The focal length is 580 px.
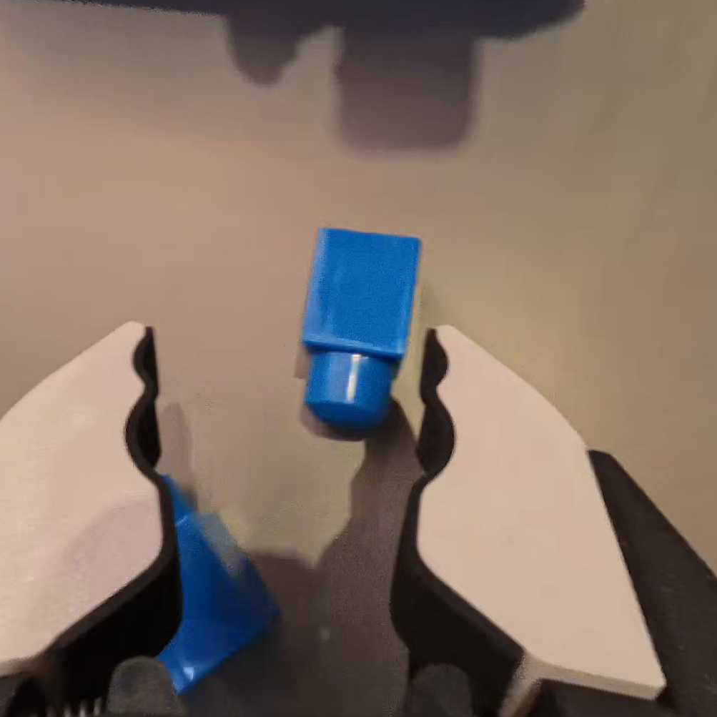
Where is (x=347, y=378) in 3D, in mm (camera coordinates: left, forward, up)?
(5, 171, -6)

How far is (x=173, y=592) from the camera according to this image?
0.235ft

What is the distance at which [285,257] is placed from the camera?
0.211 meters

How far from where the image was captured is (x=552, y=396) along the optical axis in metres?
0.200

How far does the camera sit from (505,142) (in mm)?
221

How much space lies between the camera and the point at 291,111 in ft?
0.735

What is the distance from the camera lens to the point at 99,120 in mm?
223

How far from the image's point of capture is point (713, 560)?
0.619 feet

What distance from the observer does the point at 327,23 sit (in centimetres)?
23.2

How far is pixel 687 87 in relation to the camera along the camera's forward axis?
0.737 ft

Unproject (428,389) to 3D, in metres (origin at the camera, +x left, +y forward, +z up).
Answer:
(-0.013, 0.126, -0.006)
